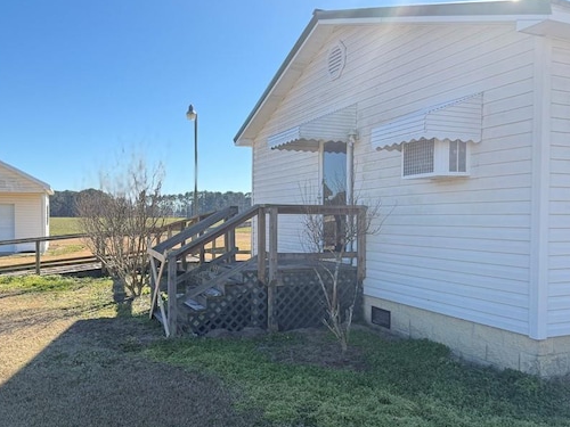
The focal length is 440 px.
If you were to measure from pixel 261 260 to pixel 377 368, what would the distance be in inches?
87.8

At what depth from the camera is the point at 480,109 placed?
187 inches

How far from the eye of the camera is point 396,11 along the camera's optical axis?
5699 mm

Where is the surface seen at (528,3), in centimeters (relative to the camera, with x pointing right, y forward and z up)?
(208, 399, 179)

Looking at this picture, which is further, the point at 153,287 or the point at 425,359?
the point at 153,287

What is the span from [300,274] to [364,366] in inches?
76.6

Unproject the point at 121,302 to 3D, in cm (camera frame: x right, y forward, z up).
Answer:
(-322, 849, -175)

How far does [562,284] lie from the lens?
426 centimetres

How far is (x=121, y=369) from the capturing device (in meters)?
4.48

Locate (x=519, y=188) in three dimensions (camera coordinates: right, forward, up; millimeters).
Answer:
(2204, 4313, 230)

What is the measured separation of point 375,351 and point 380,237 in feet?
5.85

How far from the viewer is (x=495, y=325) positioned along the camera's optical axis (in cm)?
450

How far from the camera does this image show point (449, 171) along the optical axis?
4773 millimetres

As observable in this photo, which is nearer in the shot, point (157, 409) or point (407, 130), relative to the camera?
point (157, 409)

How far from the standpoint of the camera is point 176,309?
5.69 metres

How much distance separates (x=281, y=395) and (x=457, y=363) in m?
2.03

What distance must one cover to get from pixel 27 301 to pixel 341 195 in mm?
6425

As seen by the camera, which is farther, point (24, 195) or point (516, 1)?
point (24, 195)

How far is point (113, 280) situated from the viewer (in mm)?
11469

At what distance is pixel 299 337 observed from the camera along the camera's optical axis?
18.8ft

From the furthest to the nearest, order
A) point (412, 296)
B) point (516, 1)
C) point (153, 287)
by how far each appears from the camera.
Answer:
point (153, 287)
point (412, 296)
point (516, 1)

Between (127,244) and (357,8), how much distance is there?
6.43 m

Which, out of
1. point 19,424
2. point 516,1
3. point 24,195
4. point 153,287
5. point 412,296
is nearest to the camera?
point 19,424
